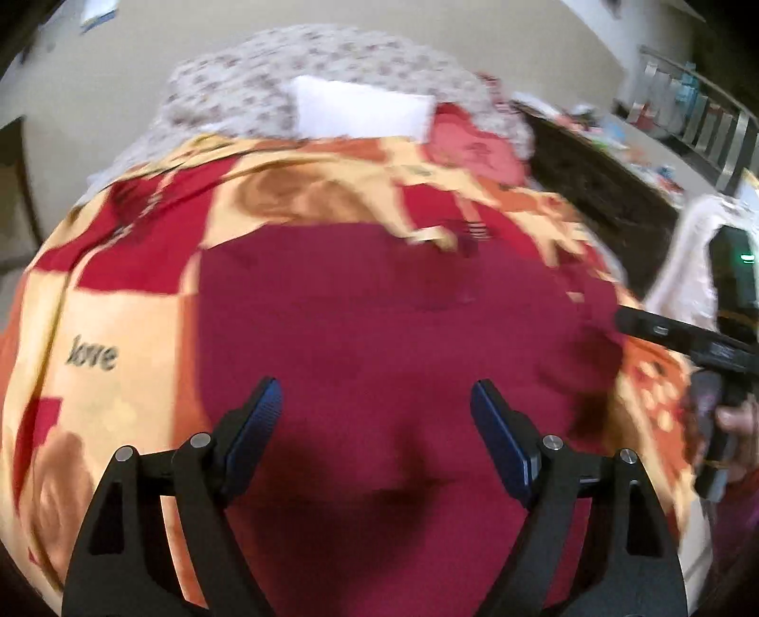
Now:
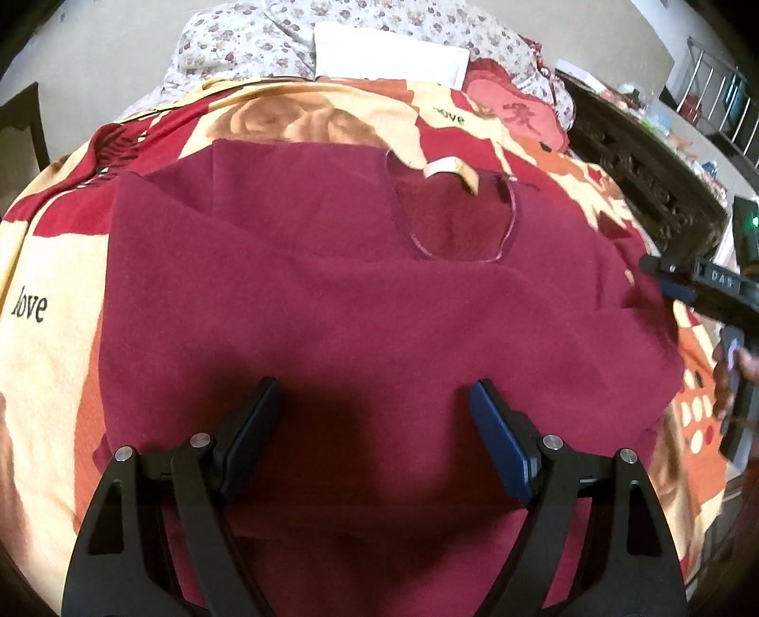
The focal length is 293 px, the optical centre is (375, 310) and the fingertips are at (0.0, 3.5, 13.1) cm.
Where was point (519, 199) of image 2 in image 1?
[484, 252]
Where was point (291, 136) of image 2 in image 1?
[299, 209]
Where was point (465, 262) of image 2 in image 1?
[443, 304]
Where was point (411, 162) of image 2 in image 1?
[394, 225]
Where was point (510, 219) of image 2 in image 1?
[478, 270]
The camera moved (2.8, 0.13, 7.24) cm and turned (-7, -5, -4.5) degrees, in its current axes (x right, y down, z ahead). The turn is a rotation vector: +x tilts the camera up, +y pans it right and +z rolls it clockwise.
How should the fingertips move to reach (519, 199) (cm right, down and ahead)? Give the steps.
In image 1: (484, 252)
Lens distortion: too large to triangulate
Depth by eye ≈ 19.0 cm
Right of the camera ≈ 10.8 cm
Down from the camera ≈ -8.4 cm
From the fingertips = (right, down, depth) - fingertips = (10.8, -8.4, 19.0) - (0.0, 3.5, 13.1) = (10.8, -11.9, 5.9) cm
Would the fingertips close on that exact spot? no
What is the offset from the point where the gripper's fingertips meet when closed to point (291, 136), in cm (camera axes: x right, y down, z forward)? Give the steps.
In image 1: (299, 209)
Lens distortion: too large to triangulate
Depth by eye ≈ 21.7 cm
Right of the camera ≈ -7.5 cm
Down from the camera ≈ -15.2 cm
From the fingertips = (right, down, depth) - fingertips = (-7.5, -15.2, 21.7) - (0.0, 3.5, 13.1) = (-7.5, -18.7, 8.6) cm
Would the fingertips close on that exact spot? no
